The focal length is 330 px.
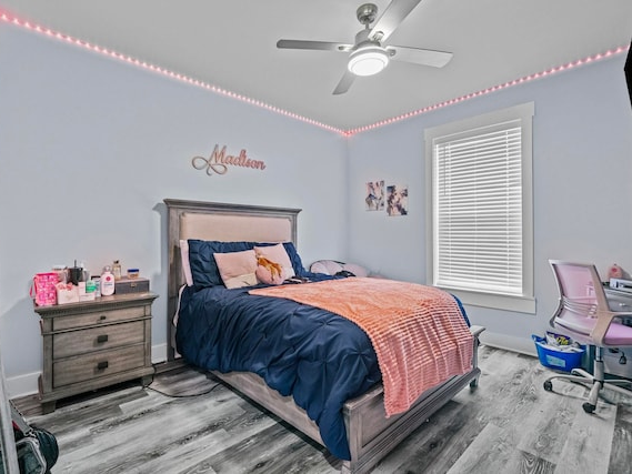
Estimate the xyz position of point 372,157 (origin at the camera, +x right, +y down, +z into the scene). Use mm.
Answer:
(787, -1122, 4637)

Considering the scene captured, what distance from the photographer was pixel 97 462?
1636 mm

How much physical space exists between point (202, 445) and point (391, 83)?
342 centimetres

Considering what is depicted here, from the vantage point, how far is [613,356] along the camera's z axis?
113 inches

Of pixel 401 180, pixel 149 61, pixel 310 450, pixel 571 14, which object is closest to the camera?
pixel 310 450

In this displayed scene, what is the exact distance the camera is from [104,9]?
7.23ft

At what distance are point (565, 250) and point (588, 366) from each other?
101 cm

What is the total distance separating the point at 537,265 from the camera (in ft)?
10.8

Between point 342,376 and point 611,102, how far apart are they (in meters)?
3.26

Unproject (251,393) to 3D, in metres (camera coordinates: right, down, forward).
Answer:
(-0.43, 1.04, 2.17)

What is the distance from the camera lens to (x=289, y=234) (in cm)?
401

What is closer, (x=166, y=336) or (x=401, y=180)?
(x=166, y=336)

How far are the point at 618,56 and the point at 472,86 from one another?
1.09 m

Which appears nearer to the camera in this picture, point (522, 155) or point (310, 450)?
point (310, 450)

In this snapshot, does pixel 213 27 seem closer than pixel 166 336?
Yes

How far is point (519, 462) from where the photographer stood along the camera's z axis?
173cm

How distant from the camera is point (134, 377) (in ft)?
7.93

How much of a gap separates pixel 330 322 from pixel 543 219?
8.71 feet

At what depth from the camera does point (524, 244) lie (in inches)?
132

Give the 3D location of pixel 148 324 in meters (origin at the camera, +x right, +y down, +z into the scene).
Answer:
(-1.30, 0.68, 2.49)

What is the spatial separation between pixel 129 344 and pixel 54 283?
2.18 ft

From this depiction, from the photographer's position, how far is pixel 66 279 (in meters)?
2.35

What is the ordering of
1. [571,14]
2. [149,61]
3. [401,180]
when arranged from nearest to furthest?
[571,14] < [149,61] < [401,180]
